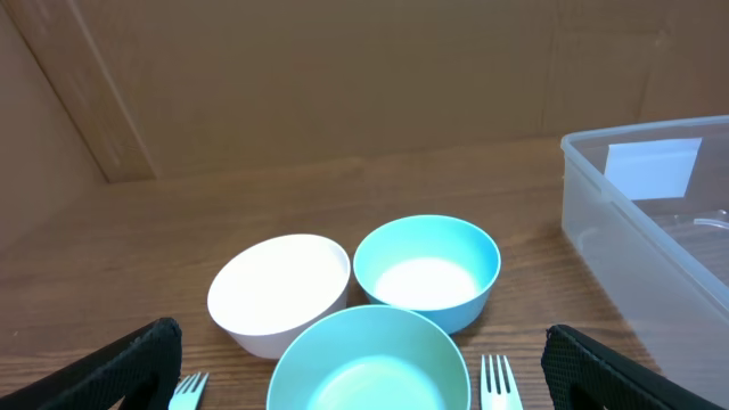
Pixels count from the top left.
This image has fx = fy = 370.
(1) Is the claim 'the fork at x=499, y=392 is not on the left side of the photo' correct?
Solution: yes
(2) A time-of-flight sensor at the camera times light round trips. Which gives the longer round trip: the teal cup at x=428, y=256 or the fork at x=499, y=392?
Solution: the teal cup
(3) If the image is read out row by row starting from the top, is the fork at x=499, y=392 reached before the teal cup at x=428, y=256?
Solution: no
